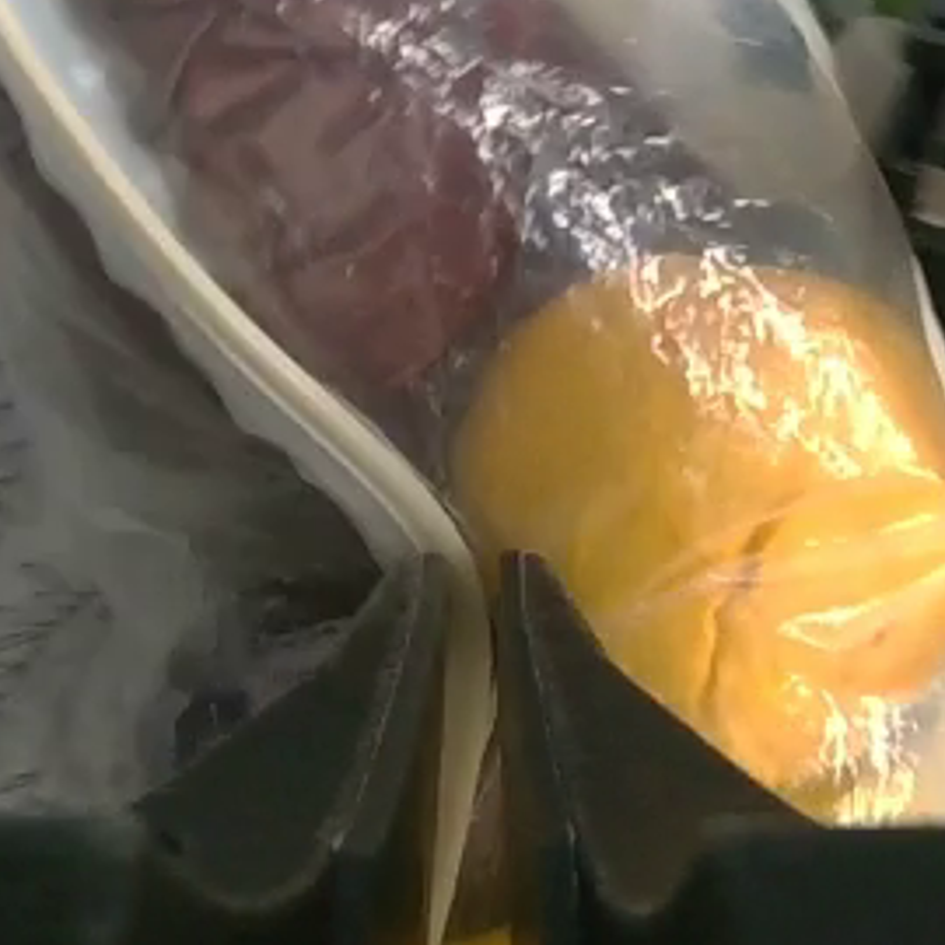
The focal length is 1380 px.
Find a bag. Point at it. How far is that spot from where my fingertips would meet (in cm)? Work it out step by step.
Where the fingertips would meet: pixel (471, 588), depth ≈ 14.9 cm
Bag: pixel (418, 152), depth ≈ 15.1 cm
Forward = object depth − fingertip depth = 15.1 − 14.9 = 0.2 cm
Right of the fingertips ≈ -0.6 cm
Down from the fingertips ≈ -4.7 cm
Straight-line distance = √(forward² + right² + down²) = √(0.2² + (-0.6)² + (-4.7)²) = 4.7 cm
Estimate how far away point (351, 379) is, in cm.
15.1
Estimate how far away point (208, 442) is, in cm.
18.2
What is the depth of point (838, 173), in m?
0.16
